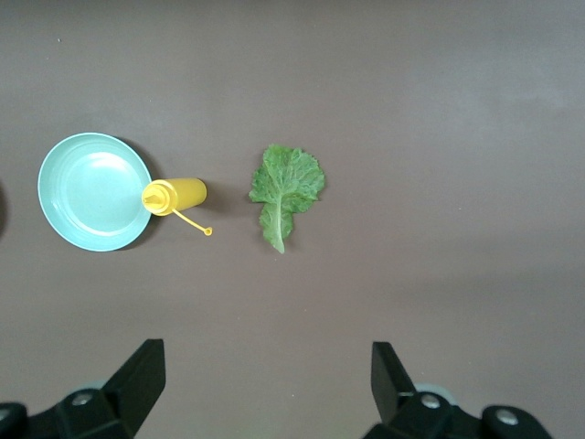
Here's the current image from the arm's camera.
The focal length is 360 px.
Q: How far does the camera sit from the point at (x=400, y=186)?
[1] 0.076 m
[2] 0.295 m
[3] 0.150 m
[4] 0.580 m
A: 4
Q: how far between the point at (x=318, y=108) and the point at (x=547, y=155)
[1] 0.180 m
[2] 0.372 m
A: 2
Q: How far off is the point at (x=318, y=108) from whoever took this picture?
[1] 0.570 m
[2] 0.345 m
[3] 0.209 m
A: 1
Q: depth from camera for the point at (x=457, y=104)
[1] 0.555 m
[2] 0.376 m
A: 1
Q: What is the depth value of the point at (x=379, y=15)?
[1] 0.542 m
[2] 0.271 m
A: 1
